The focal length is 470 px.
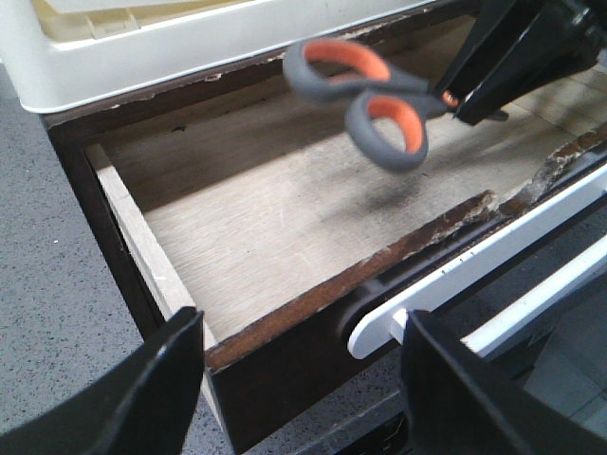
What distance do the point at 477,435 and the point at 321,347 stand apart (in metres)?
0.112

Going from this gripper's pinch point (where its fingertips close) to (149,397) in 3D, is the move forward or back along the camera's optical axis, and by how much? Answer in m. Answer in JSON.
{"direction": "back", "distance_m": 0.038}

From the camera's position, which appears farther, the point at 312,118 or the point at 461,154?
the point at 312,118

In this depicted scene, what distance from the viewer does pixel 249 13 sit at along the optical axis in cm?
24.6

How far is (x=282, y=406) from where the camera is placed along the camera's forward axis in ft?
0.630

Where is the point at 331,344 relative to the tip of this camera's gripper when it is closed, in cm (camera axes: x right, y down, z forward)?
(1.1, 2.1, 6.9)

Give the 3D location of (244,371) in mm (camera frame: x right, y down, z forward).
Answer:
(-20, 54, 157)

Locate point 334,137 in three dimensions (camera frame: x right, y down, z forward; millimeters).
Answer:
(23, -54, 355)

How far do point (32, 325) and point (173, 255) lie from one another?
0.633 ft

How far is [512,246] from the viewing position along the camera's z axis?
230 mm

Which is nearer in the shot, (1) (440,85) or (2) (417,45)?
(1) (440,85)

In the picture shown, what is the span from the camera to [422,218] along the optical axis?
300mm

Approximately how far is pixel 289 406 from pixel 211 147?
0.660 ft

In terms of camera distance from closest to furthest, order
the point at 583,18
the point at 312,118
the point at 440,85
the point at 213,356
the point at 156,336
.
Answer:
1. the point at 156,336
2. the point at 213,356
3. the point at 583,18
4. the point at 440,85
5. the point at 312,118

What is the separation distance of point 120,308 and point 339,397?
0.193m

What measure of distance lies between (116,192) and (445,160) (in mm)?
224

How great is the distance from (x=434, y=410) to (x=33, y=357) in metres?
0.362

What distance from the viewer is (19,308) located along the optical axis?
394mm

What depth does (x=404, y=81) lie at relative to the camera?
0.245m

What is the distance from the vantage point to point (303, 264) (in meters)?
0.271

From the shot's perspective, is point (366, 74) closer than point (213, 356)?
No

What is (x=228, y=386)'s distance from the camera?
0.157 metres

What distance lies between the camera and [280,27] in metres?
0.260

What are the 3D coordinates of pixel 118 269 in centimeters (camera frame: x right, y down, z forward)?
(-11.0, 3.6, 27.8)

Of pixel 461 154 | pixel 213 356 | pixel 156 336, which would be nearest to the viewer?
pixel 156 336

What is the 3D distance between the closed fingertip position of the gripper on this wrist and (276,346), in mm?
48

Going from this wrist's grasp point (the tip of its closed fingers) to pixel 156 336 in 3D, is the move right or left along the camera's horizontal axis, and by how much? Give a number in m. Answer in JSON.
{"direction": "left", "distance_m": 0.028}
